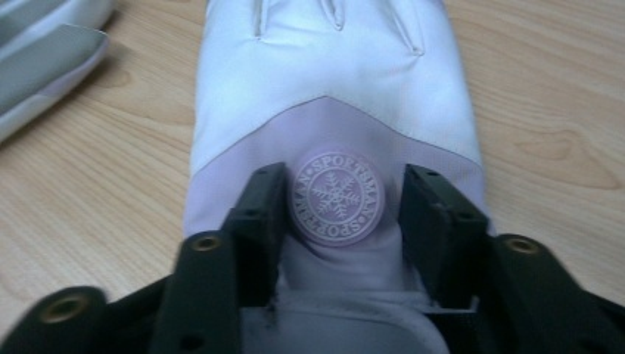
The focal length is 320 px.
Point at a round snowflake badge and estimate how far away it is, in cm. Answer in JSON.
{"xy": [338, 198], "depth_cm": 9.0}
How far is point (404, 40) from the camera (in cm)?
11.4
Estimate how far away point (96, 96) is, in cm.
16.1
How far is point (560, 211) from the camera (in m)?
0.119
